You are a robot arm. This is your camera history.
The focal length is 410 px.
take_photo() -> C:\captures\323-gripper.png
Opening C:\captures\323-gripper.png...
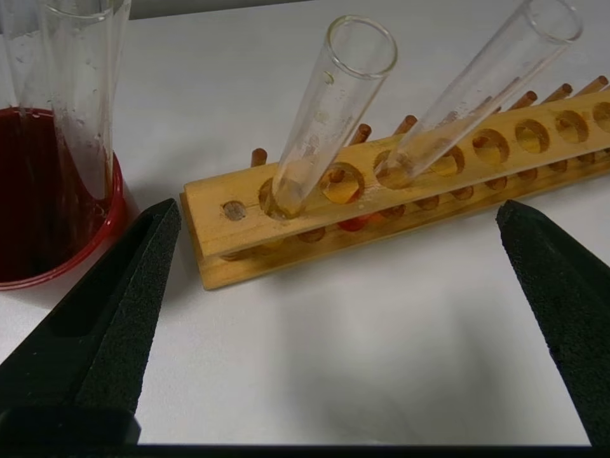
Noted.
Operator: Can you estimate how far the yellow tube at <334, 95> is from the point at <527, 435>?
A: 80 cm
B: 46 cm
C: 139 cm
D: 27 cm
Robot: D
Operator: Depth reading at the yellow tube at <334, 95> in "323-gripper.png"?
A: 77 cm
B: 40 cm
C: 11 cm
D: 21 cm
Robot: C
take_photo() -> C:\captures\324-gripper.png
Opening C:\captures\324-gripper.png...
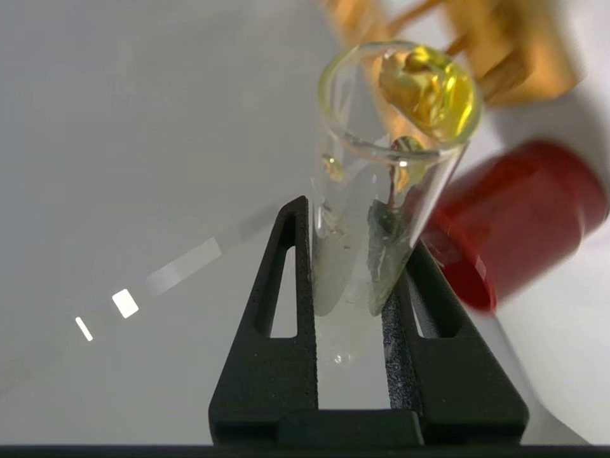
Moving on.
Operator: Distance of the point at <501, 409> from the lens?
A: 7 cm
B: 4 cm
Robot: A
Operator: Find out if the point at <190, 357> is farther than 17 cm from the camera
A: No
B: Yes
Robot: B
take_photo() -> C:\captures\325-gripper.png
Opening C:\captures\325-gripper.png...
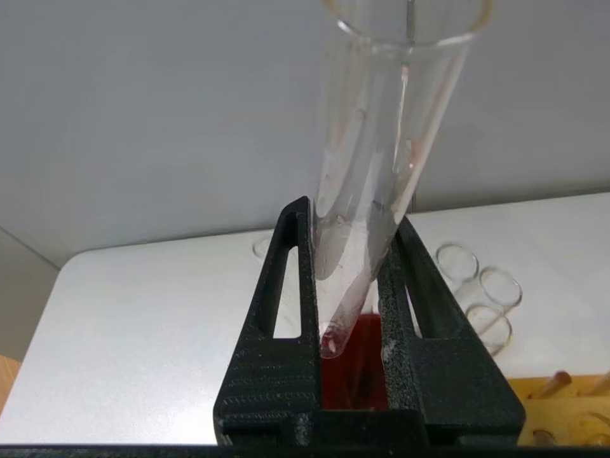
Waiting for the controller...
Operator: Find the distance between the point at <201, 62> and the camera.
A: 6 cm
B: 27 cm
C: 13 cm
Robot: B
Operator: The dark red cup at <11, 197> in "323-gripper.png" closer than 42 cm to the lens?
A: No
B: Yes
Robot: B
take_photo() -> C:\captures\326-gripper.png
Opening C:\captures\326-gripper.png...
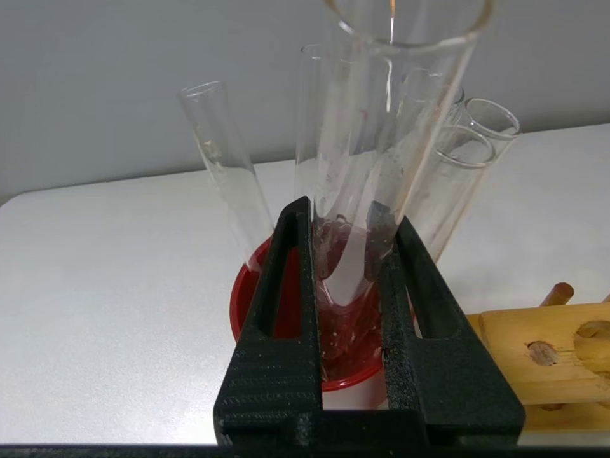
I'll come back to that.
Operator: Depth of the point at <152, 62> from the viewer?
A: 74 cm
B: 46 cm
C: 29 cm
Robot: C
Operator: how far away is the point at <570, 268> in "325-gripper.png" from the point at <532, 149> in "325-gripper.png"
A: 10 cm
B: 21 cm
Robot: A
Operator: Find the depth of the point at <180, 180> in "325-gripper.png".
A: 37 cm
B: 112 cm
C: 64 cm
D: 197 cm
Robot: A
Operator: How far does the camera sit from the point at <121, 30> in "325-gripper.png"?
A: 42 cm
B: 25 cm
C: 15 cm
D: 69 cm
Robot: B
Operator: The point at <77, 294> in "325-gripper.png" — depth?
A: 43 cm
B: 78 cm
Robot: A
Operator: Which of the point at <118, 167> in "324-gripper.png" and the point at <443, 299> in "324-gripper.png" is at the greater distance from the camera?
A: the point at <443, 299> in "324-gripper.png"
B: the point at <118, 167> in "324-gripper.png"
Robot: B
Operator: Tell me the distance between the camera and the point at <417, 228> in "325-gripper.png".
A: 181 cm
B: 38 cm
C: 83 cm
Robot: B
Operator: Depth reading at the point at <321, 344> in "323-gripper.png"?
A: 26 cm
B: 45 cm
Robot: A
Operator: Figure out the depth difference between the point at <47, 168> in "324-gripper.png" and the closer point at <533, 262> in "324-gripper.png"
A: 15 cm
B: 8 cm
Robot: A
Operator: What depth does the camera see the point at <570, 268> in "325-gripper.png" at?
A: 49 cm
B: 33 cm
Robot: B
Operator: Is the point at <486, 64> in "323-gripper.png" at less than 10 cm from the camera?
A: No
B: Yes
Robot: A
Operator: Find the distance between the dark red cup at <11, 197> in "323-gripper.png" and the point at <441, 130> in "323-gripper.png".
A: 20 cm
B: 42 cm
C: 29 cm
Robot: A
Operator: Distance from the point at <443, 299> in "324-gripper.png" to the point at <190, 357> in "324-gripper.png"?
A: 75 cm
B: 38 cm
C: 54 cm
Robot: B
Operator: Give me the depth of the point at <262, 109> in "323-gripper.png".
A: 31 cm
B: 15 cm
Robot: A
